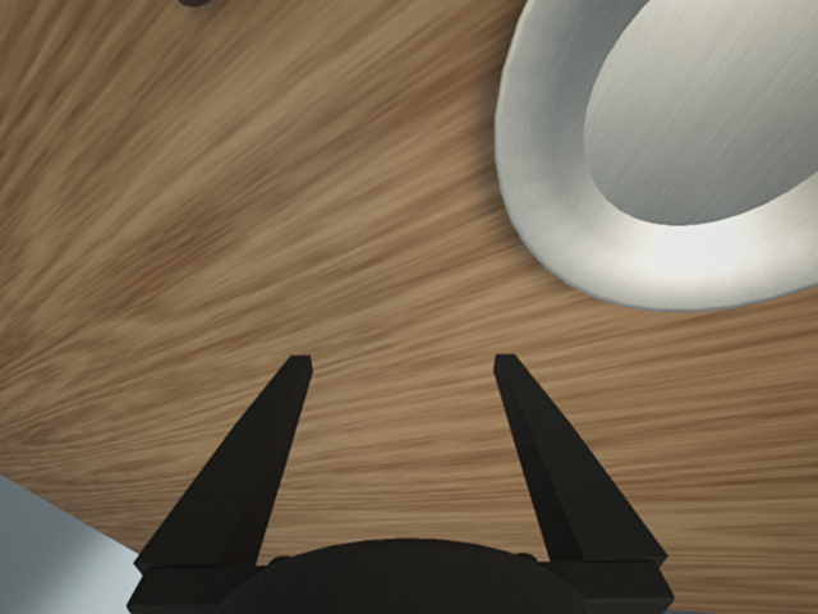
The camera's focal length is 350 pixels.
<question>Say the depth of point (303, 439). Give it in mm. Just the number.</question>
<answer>407</answer>
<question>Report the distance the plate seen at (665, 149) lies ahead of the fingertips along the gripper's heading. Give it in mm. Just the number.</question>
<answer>91</answer>
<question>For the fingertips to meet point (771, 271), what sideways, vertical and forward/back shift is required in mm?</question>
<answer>189 right / 2 up / 67 forward</answer>
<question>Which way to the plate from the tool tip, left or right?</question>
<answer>right</answer>
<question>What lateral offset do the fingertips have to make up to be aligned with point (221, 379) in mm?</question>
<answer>196 left</answer>
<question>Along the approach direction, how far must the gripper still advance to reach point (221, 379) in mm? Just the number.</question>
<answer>192</answer>
